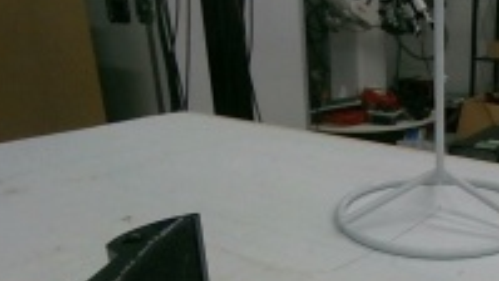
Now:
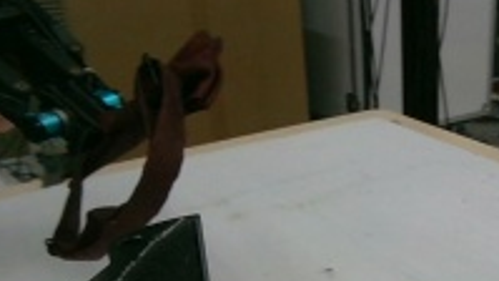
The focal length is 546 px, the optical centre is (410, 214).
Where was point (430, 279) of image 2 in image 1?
[237, 212]
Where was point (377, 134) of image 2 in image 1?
[180, 123]
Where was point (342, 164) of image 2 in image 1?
[142, 144]
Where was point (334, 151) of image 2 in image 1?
[133, 136]
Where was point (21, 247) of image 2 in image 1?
out of view
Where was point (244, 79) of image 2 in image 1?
[29, 115]
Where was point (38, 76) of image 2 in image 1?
out of view
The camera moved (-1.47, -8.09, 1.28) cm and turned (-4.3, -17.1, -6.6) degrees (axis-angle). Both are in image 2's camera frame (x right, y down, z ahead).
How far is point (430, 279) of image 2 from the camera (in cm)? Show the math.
Same point in image 1: (237, 212)
Lens distortion: small
Without the rotation = (237, 212) rotated by (4.3, 17.1, 6.6) degrees = (408, 162)
Parallax in y = 162 − 279 = -117 px
Pixels from centre = 162 − 214 = -52 px
Depth = (focal length × move down − pixels from centre × move ahead) / parallax = (546 × (-8.09) − (-52) × 1.28) / (-117) = (-4417.14 − (-66.56)) / (-117) = -4350.58 / (-117) = 37.2 cm
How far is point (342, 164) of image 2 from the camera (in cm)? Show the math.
Same point in image 1: (142, 144)
Lens distortion: small
Without the rotation = (142, 144) rotated by (4.3, 17.1, 6.6) degrees = (332, 91)
Parallax in y = 91 − 164 = -73 px
Pixels from centre = 91 − 214 = -123 px
Depth = (focal length × move down − pixels from centre × move ahead) / parallax = (546 × (-8.09) − (-123) × 1.28) / (-73) = (-4417.14 − (-157.44)) / (-73) = -4259.7 / (-73) = 58.4 cm
